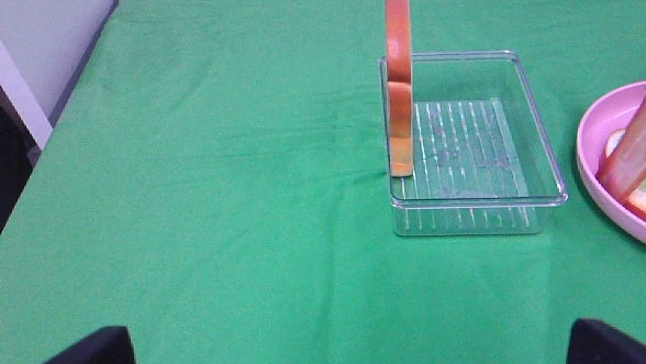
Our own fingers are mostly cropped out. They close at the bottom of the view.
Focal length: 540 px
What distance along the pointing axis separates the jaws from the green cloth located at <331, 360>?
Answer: Something like 22.0cm.
